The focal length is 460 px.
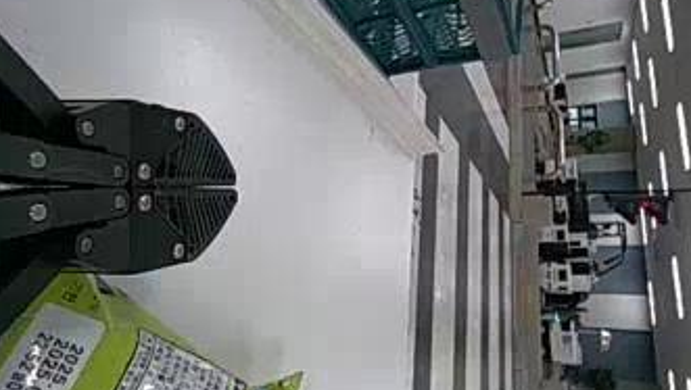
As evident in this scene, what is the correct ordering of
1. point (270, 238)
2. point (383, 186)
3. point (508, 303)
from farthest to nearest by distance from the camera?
point (508, 303)
point (383, 186)
point (270, 238)

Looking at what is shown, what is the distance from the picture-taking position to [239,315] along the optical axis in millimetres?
307

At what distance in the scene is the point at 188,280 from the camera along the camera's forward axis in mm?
272

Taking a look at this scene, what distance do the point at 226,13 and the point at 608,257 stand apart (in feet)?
48.746

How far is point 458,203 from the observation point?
373.5cm

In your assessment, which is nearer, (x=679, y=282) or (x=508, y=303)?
(x=508, y=303)

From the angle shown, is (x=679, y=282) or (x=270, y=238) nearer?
(x=270, y=238)

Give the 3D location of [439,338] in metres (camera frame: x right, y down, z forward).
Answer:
(0.648, 0.988, 3.094)

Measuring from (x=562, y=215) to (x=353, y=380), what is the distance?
9087 mm

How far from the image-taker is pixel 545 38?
31.884ft

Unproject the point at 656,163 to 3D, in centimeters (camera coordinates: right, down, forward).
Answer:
(716.4, -71.8, 989.9)

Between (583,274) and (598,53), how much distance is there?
6.531 meters

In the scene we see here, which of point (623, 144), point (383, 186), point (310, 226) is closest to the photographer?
point (310, 226)

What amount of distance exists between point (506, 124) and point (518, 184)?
890 mm

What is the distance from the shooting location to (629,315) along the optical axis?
1263.3 cm

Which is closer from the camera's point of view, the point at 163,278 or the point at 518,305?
the point at 163,278

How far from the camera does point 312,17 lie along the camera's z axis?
1.147 ft

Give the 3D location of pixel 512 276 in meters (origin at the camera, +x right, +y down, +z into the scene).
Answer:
(2.304, 1.123, 6.125)

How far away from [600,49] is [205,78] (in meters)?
13.840

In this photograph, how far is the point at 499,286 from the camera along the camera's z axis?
5215mm

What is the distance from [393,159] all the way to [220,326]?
32.3 cm

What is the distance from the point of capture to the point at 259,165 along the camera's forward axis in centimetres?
33.4

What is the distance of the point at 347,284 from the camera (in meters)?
0.437
